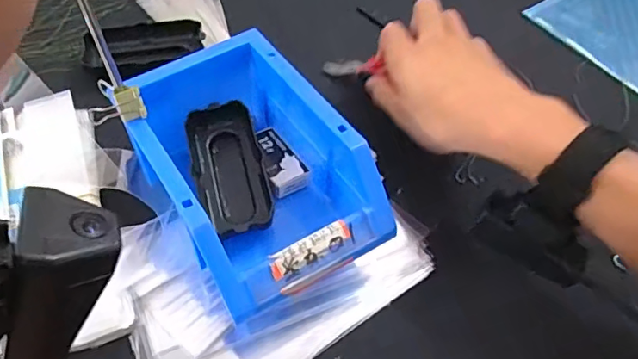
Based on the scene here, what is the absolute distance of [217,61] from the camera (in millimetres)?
404

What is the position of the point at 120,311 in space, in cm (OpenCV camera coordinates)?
(-13.8, 9.1, 34.7)

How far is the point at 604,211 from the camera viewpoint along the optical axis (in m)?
0.320

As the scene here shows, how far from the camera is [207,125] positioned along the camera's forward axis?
423mm

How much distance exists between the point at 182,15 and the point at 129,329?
331 millimetres

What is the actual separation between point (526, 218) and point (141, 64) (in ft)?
1.131

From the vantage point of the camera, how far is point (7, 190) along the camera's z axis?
37.5cm

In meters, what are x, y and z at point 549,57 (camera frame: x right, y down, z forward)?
(0.220, -0.118, 0.551)

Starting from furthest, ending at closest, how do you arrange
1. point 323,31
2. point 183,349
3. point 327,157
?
point 323,31, point 327,157, point 183,349

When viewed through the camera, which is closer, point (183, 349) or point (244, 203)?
point (183, 349)

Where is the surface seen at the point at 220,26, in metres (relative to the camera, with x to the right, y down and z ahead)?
(-0.101, -0.152, 0.525)

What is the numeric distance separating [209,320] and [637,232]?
26.3cm

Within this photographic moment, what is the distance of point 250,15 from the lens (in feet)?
1.826

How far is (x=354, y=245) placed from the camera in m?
0.348

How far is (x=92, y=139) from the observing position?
0.426 meters

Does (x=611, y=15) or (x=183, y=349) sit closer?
(x=183, y=349)

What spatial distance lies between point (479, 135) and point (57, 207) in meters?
0.271

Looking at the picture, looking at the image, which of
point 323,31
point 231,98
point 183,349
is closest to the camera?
point 183,349

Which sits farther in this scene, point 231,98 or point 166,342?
point 231,98

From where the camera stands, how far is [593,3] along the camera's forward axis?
595 mm

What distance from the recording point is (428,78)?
38.6 centimetres

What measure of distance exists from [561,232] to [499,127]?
7.4 centimetres

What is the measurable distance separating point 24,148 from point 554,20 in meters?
0.525
